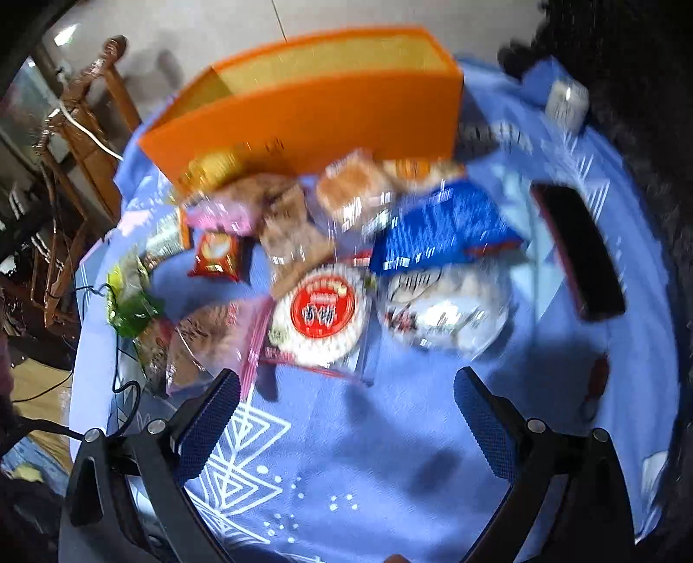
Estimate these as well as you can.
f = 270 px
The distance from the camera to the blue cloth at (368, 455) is six inches.
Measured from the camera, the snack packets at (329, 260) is eight inches away.
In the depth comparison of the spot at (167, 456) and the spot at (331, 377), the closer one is the spot at (167, 456).
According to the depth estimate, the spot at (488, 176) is nine inches from the camera.
